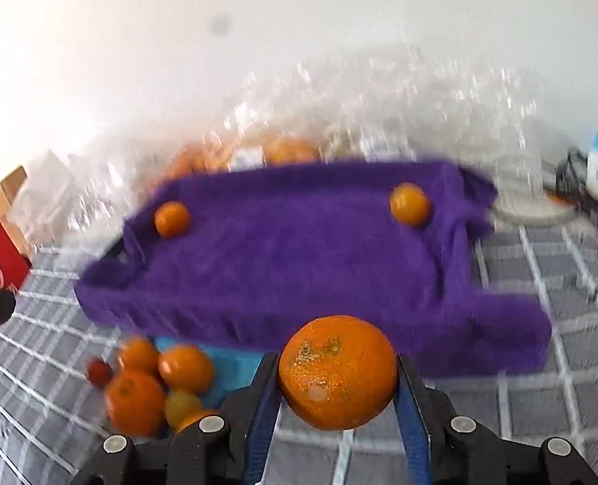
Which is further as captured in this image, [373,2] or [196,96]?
[196,96]

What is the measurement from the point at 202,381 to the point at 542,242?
27.9cm

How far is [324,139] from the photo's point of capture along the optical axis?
414 millimetres

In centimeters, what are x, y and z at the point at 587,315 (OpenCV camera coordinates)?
(19.0, 4.3, 15.2)

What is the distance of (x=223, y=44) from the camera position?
0.445 metres

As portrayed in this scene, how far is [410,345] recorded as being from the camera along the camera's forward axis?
160 mm

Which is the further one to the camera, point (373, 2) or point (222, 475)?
point (373, 2)

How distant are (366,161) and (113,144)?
0.571 meters

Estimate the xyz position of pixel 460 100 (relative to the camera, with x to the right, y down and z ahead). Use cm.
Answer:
(18.3, -17.3, 32.8)

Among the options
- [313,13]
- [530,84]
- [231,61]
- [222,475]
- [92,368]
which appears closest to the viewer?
[222,475]

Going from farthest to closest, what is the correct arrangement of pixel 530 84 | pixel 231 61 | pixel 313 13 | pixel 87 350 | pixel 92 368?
pixel 231 61
pixel 313 13
pixel 530 84
pixel 87 350
pixel 92 368

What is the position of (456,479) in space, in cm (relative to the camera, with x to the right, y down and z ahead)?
(3.4, 5.2, 5.3)

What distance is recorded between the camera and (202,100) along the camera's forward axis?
20.08 inches

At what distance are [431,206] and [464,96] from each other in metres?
0.173

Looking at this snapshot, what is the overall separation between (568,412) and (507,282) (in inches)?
4.23

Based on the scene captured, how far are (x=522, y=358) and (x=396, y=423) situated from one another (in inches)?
3.25

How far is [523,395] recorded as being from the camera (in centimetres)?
13.5

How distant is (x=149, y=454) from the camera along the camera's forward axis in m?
0.065

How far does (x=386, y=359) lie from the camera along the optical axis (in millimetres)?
99

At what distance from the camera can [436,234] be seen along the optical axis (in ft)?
0.783

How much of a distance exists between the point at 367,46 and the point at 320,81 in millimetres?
84

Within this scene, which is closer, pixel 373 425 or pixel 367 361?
pixel 367 361

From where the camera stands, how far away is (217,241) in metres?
0.320
